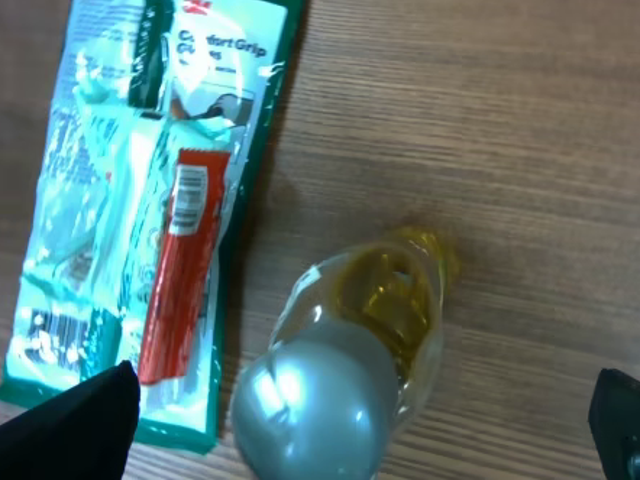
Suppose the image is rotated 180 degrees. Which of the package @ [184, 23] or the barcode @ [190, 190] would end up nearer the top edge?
The barcode
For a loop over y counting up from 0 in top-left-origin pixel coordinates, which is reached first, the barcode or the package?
The package
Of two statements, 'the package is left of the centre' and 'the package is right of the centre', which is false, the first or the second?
The second
